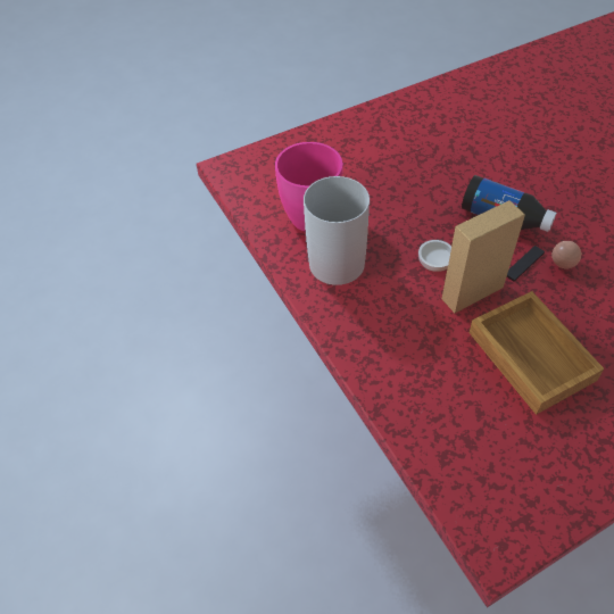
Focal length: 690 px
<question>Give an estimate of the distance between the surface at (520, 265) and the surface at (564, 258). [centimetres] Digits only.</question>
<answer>6.1</answer>
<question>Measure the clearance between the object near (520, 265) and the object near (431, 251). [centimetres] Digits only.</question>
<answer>7.4</answer>
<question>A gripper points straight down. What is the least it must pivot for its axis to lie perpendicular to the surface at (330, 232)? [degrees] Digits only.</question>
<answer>90</answer>
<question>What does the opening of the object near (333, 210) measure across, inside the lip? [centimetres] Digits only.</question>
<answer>8.3</answer>
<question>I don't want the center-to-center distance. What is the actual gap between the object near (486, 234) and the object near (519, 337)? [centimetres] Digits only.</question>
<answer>3.5</answer>
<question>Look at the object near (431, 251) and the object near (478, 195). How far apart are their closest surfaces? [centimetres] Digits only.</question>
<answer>7.2</answer>
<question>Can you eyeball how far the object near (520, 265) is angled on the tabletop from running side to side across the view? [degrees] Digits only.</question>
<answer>44</answer>
